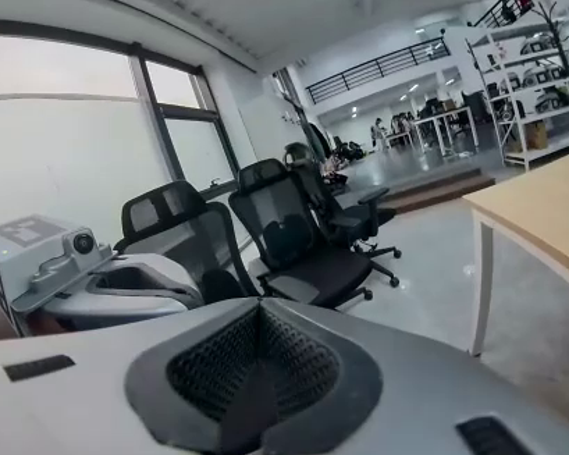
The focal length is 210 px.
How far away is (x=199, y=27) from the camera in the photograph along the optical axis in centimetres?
149.7

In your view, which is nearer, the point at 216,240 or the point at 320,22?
the point at 216,240

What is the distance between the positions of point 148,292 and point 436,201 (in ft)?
10.259

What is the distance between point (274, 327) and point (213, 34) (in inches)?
112.81

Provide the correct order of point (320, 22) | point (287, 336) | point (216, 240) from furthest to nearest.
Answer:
point (320, 22)
point (216, 240)
point (287, 336)

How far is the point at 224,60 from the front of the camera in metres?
2.073

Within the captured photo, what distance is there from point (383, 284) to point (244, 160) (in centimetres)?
190.6

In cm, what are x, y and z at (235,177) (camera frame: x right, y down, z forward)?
(-57.2, -58.7, 237.6)

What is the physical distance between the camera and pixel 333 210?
1.428 m

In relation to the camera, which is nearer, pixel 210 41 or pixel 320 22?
pixel 210 41

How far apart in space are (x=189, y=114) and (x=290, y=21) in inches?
74.65

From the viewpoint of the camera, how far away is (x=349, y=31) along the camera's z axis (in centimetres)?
232.4

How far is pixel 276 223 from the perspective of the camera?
4.597 ft

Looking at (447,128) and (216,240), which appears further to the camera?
(447,128)

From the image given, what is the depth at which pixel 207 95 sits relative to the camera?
2113 mm

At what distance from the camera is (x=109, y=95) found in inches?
43.66

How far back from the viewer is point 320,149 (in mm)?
3594

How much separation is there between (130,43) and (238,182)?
175.3cm

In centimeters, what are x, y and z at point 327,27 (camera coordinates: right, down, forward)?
(72.2, -293.3, 229.4)

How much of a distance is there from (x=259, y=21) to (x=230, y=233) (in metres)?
2.691

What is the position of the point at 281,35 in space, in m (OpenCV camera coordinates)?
(0.019, -2.711, 2.272)

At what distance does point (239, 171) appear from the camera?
1327mm

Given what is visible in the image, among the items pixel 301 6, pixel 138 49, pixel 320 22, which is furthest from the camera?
pixel 320 22
